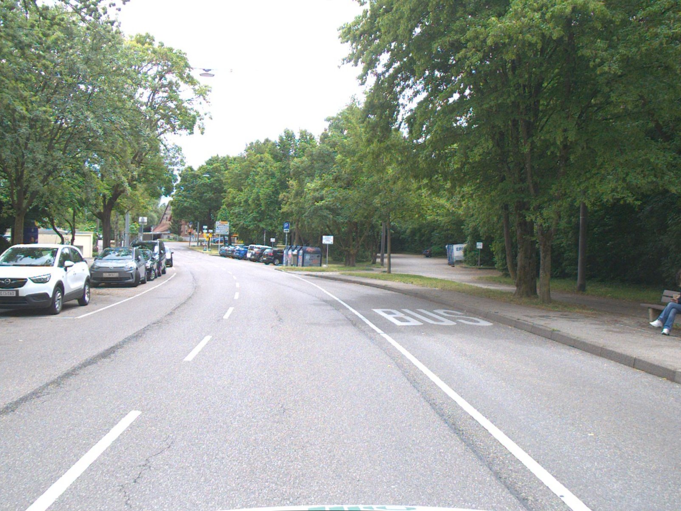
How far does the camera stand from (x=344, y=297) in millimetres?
23016

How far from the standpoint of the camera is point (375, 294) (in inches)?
960

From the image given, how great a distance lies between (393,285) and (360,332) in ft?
45.4

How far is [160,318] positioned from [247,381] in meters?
7.99

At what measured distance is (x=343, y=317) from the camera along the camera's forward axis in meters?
16.3

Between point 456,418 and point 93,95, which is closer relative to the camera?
point 456,418

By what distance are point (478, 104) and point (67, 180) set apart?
14.7 m

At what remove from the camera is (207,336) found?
12.5 metres

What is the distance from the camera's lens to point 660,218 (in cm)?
2974

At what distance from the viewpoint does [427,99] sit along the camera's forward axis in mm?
21635

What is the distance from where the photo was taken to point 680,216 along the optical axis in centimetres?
2604

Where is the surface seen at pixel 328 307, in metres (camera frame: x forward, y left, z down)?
(19.14, 0.33, 1.37)

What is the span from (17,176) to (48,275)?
781 cm

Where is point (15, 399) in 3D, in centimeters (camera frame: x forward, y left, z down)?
(706, 337, 142)

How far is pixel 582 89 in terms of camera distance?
19781 mm

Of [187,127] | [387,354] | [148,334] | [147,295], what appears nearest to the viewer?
[387,354]

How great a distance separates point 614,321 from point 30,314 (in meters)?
13.1

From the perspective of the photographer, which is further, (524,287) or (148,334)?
(524,287)

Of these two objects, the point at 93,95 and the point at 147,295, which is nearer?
the point at 93,95

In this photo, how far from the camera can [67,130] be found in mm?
24218

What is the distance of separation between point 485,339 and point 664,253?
2145 cm

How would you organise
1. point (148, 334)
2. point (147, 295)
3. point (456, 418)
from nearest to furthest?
point (456, 418) < point (148, 334) < point (147, 295)

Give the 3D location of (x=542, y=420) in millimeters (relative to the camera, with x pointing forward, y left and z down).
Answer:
(6461, -1888, 1467)
